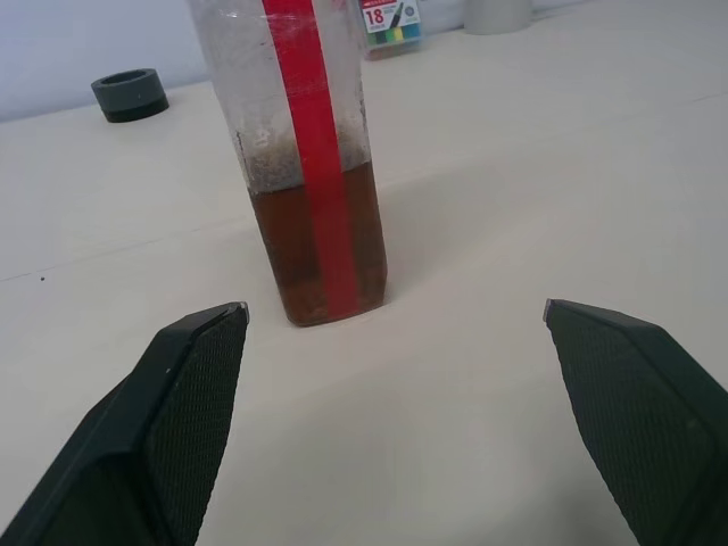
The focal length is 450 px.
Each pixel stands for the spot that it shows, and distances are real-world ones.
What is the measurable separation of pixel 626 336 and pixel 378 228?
10.5 centimetres

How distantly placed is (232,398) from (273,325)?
0.091 meters

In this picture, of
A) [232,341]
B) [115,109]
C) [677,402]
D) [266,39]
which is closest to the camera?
[677,402]

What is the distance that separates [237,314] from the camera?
9.7cm

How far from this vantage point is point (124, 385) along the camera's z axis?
0.066 m

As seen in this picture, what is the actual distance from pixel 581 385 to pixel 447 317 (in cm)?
8.2

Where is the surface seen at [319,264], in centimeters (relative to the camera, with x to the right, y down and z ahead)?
(-1.7, -0.5, 16.4)

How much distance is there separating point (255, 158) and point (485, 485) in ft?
0.384

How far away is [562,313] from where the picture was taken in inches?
3.72

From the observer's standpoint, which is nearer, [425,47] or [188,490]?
[188,490]

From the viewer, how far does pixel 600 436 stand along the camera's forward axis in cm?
8.0

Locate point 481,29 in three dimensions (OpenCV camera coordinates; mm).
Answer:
(147, -316, 568)

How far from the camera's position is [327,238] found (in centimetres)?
16.1

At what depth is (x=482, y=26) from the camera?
56.5 centimetres

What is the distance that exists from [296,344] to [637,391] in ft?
0.396

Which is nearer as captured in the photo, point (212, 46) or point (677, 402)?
point (677, 402)

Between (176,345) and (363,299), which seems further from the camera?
(363,299)

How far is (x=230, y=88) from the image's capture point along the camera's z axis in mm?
137

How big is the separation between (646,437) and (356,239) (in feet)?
0.370

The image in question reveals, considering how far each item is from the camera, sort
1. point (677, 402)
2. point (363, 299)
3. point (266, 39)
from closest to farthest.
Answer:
point (677, 402)
point (266, 39)
point (363, 299)

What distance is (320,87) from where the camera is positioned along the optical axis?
0.452 feet

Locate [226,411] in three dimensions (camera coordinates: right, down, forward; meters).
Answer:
(-0.026, 0.025, 0.086)

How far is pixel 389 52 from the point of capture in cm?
53.4
